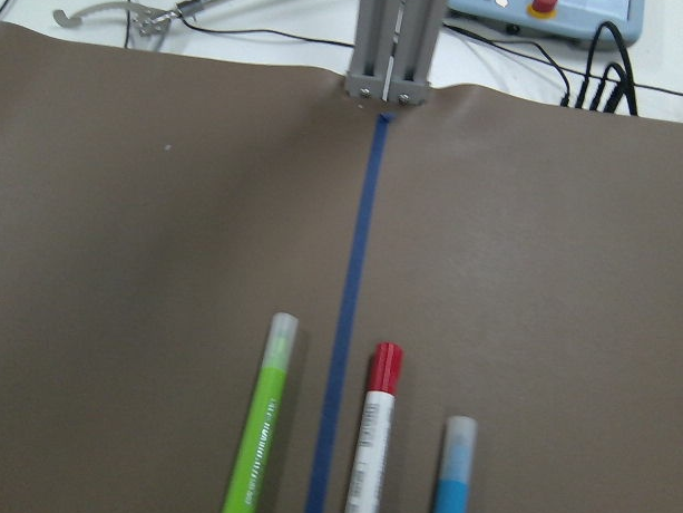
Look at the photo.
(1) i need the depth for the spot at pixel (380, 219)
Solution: The spot at pixel (380, 219) sits about 37.5 centimeters away.
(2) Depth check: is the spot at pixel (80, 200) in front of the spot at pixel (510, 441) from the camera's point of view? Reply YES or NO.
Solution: NO
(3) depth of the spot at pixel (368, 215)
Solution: Maybe 37.6 centimeters.
